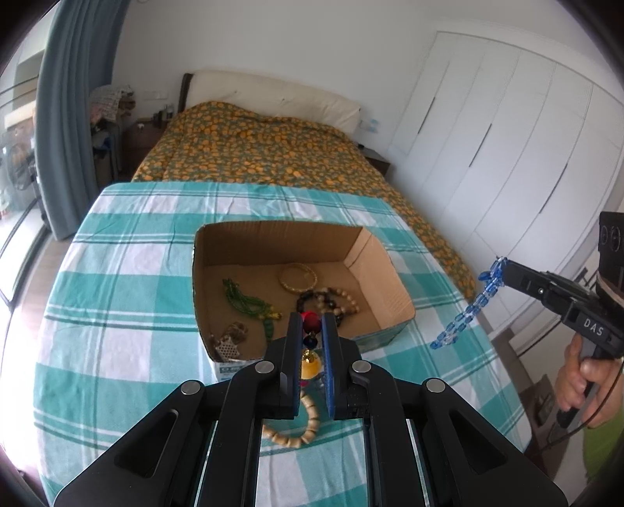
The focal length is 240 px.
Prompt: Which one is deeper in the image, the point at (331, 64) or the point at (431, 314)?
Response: point at (331, 64)

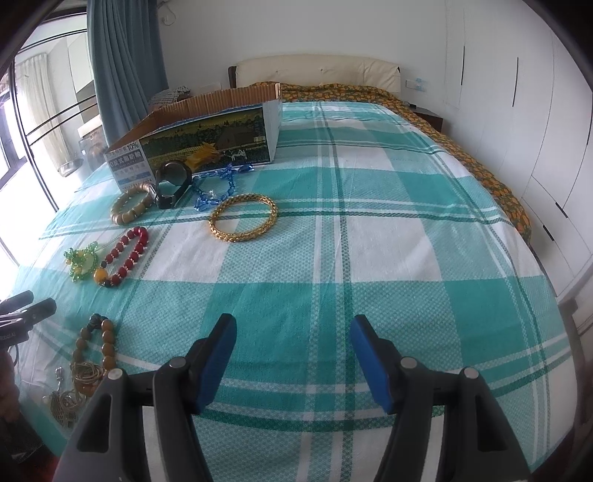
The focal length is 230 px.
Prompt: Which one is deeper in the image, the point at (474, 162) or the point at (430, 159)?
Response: point at (474, 162)

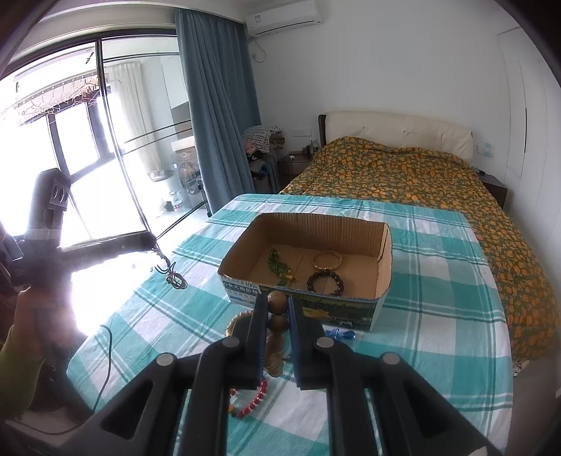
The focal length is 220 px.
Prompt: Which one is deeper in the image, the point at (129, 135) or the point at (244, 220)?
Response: point at (129, 135)

